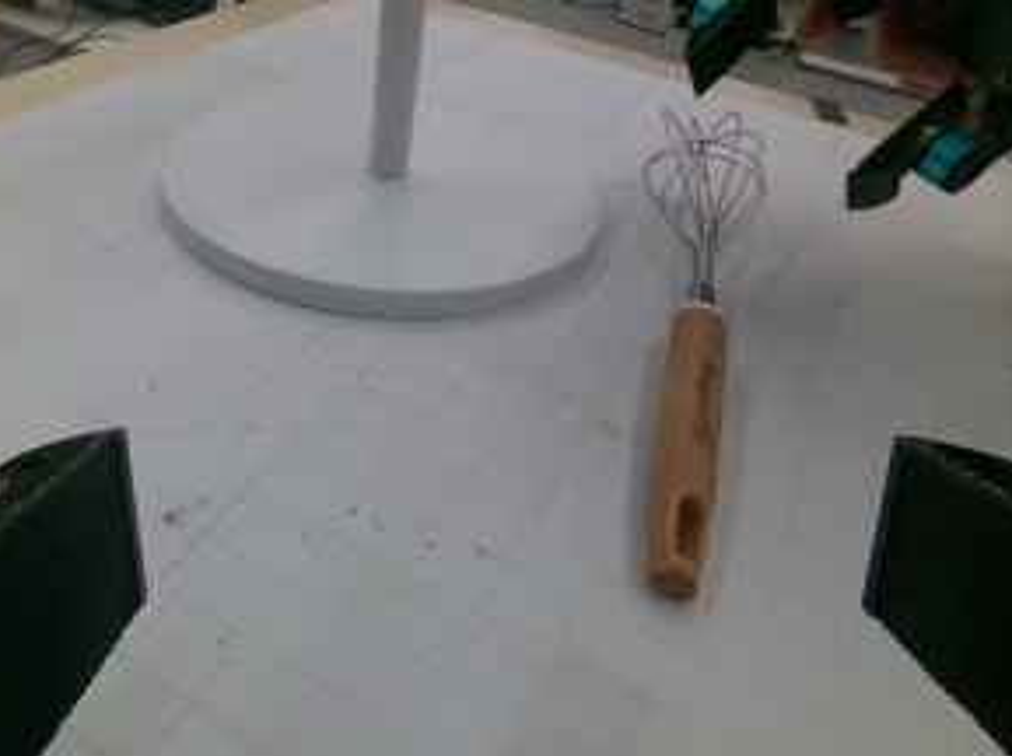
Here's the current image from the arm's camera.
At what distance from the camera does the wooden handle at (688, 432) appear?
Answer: Around 9.4 in.
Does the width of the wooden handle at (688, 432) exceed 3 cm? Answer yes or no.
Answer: No.
